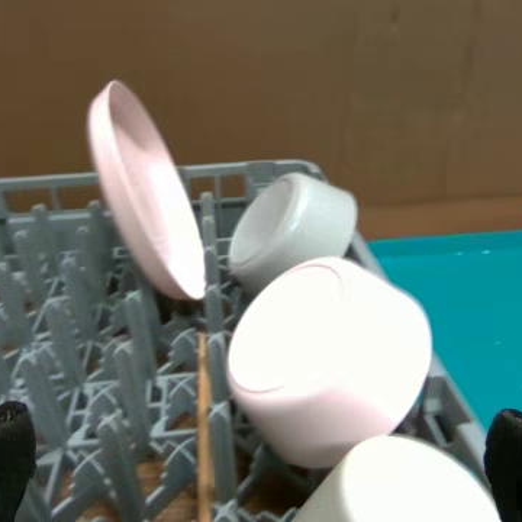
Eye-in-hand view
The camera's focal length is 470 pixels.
The white bowl @ column 329, row 350 appears at a camera distance of 219 mm.
In reality, the white bowl @ column 329, row 350 is 102 mm wide.
